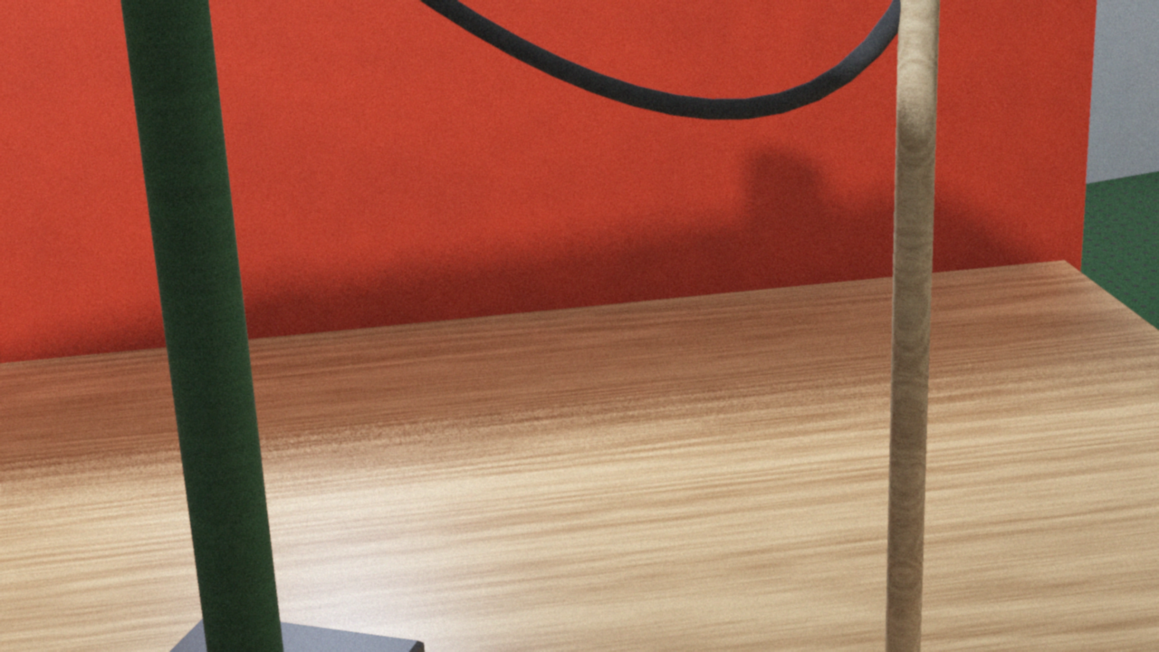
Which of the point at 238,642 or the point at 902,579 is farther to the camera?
the point at 238,642

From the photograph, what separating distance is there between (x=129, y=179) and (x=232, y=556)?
468 millimetres

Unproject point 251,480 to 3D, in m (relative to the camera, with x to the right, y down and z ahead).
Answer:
(-0.124, 0.058, 0.678)

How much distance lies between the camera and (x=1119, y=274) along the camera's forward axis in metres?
3.498

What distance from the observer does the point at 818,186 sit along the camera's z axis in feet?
3.832

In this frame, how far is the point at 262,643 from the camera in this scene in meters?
0.700

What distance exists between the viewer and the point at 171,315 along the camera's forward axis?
650 mm

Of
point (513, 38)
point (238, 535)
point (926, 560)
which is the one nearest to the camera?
point (513, 38)

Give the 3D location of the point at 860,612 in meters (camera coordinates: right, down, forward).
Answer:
(0.124, 0.126, 0.790)

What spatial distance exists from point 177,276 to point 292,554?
255mm

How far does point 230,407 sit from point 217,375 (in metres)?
0.014

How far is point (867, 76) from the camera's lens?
1148 mm

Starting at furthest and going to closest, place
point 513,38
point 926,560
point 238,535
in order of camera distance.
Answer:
point 926,560 → point 238,535 → point 513,38

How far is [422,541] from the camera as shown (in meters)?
0.870

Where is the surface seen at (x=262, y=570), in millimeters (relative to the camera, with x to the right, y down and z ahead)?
(-122, 94, 691)

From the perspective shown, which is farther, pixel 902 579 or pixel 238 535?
pixel 238 535

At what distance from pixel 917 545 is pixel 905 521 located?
0.011 metres

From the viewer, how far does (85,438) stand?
39.52 inches

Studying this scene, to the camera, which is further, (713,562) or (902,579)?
(713,562)

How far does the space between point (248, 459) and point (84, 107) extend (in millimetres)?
470

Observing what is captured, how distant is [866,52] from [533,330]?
0.603m

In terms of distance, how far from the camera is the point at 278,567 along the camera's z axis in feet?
2.796

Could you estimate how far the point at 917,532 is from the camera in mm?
600
